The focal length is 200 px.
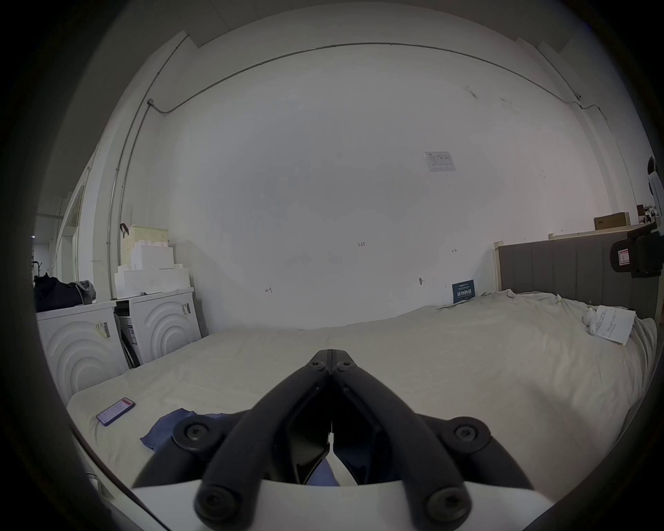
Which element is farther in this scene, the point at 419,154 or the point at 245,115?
the point at 245,115

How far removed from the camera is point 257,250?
49.95 inches

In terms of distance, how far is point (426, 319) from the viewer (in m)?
0.907

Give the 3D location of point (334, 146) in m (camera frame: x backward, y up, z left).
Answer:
(-1.206, 0.834, -0.013)

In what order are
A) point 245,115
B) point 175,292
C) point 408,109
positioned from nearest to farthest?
point 175,292
point 408,109
point 245,115

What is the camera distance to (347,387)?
7.4 centimetres

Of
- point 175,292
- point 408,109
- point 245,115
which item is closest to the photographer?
point 175,292

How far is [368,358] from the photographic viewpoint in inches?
25.31

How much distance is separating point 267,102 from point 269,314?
1766mm

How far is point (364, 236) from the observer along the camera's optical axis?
3.926 ft

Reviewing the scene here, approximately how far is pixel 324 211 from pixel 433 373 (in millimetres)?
1061

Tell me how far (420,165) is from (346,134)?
1.852ft

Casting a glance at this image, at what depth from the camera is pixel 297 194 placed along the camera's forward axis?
123.6 cm

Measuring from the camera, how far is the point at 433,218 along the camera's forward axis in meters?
1.151

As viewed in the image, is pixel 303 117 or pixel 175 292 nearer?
pixel 175 292

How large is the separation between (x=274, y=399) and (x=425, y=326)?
0.917 m

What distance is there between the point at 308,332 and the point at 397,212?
0.913 meters

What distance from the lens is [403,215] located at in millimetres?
1171

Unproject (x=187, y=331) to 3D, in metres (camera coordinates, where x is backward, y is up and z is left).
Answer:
(-1.062, -0.449, 0.999)

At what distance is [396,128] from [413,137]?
142mm

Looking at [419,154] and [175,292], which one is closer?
[175,292]

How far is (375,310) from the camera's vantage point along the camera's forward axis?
46.80 inches

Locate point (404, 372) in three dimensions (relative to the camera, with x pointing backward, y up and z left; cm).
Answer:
(-50.5, -31.6, -21.3)
